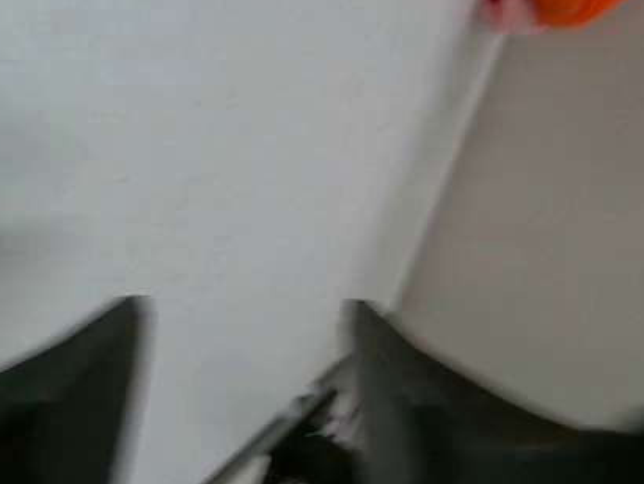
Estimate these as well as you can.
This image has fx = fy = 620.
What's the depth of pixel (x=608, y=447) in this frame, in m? 0.035 m
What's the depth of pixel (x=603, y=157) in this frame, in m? 0.735 m
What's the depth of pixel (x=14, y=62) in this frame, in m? 0.156 m
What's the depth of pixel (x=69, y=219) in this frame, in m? 0.202 m
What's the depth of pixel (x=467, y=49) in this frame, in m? 0.591 m
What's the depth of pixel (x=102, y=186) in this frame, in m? 0.210 m
